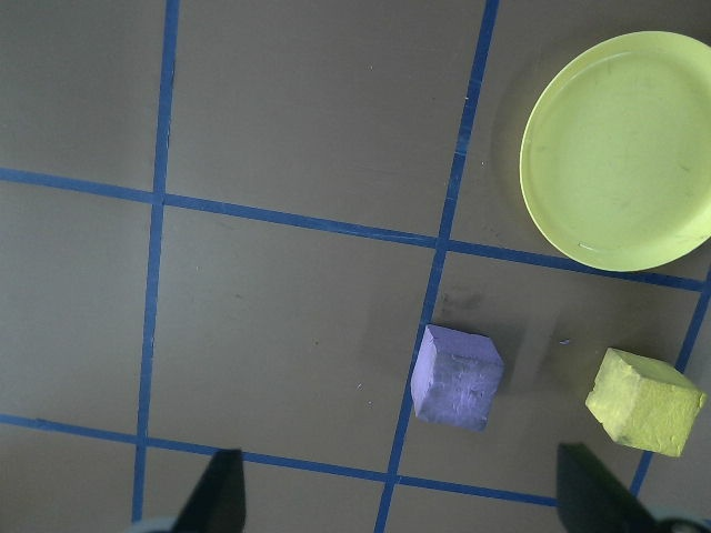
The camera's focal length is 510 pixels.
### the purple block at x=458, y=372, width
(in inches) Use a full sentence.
To fit around the purple block at x=458, y=372, the fingers should spread 3 in.

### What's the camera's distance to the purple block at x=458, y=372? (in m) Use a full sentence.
The purple block at x=458, y=372 lies at roughly 0.41 m from the camera.

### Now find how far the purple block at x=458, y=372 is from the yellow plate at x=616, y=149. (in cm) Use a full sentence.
Taking depth into account, the yellow plate at x=616, y=149 and the purple block at x=458, y=372 are 22 cm apart.

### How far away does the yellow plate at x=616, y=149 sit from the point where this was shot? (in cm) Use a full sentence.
The camera is separated from the yellow plate at x=616, y=149 by 41 cm.

